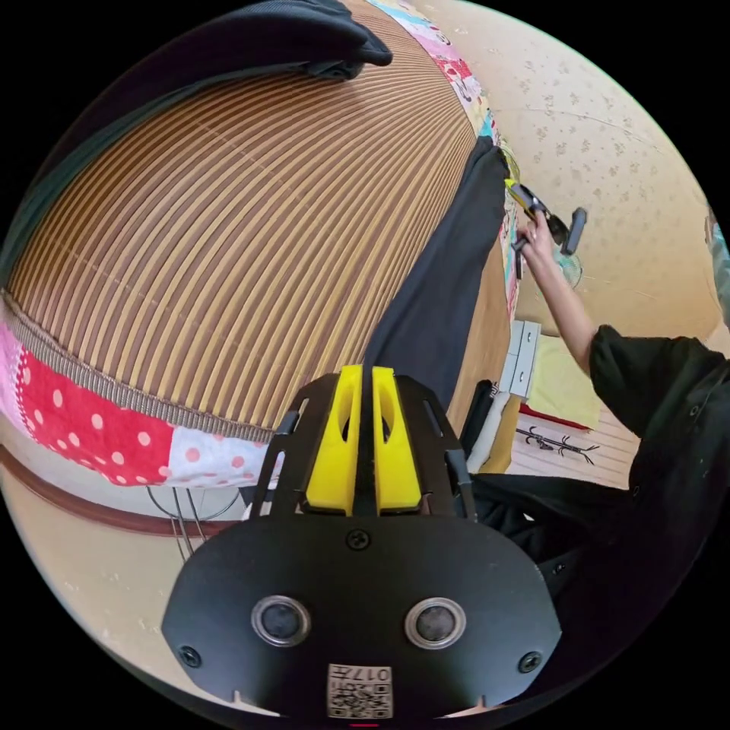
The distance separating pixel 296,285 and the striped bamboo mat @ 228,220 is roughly 87 millimetres.
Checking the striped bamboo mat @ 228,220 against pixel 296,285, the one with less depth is the striped bamboo mat @ 228,220.
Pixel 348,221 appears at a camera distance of 214 millimetres.
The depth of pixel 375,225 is 249 millimetres.
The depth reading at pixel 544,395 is 2261 millimetres.
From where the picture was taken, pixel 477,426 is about 1039 millimetres away.
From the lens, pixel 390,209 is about 262 millimetres away.
